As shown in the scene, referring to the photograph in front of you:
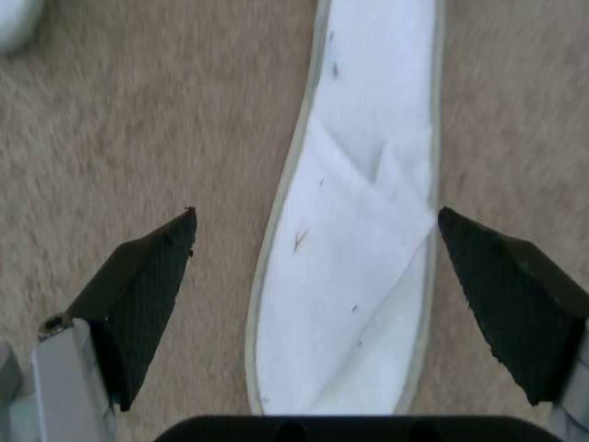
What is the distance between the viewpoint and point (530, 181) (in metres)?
0.17

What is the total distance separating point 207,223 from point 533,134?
0.20 m

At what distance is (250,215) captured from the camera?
6.91 inches

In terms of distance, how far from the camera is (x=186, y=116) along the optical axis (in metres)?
0.18

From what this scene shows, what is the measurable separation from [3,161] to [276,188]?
0.546 ft

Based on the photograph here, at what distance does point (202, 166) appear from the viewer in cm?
17.8

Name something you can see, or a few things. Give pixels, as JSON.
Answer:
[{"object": "white slipper", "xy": [362, 203]}]

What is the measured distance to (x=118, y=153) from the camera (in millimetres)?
179

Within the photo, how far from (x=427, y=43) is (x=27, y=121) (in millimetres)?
243

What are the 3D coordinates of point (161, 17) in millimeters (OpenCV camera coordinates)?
(-83, -94, 183)

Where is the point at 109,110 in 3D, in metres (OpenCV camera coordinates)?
(-0.114, -0.050, 0.180)

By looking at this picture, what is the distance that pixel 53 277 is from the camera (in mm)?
175

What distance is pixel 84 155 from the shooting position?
7.04 inches

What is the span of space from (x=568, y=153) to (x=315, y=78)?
0.510 feet

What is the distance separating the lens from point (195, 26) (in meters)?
0.18
